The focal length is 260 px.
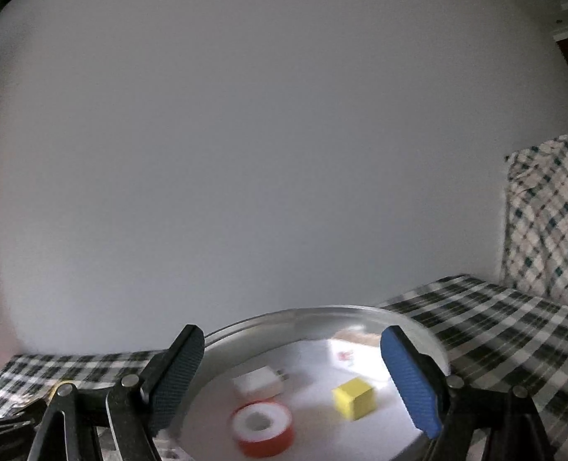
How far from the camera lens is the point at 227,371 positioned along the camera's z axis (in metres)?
0.287

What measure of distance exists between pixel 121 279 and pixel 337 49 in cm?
58.5

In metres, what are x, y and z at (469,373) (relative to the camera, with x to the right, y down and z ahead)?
(0.206, 0.151, 0.193)

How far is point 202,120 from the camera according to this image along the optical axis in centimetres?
38.1

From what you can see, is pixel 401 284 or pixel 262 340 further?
pixel 401 284

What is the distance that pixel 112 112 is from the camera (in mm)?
354

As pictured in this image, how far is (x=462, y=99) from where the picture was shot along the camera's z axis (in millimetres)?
465

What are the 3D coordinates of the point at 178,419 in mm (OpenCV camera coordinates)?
(-109, 184, 187)

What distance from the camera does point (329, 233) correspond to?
42.7cm

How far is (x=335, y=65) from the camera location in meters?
0.405

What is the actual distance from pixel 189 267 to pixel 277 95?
324 mm

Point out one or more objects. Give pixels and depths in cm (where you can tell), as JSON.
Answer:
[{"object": "white charger", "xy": [259, 381], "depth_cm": 23.2}, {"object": "plaid cloth", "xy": [554, 221]}, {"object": "yellow cube", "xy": [354, 398], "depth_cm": 17.5}, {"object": "red tape roll", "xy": [264, 429], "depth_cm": 16.0}]

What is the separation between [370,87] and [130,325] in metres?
0.632

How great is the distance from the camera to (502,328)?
24.6cm

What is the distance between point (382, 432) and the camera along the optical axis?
151 mm

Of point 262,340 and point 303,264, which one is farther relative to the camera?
point 303,264

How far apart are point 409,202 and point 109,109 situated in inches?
23.48

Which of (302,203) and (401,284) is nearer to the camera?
(302,203)
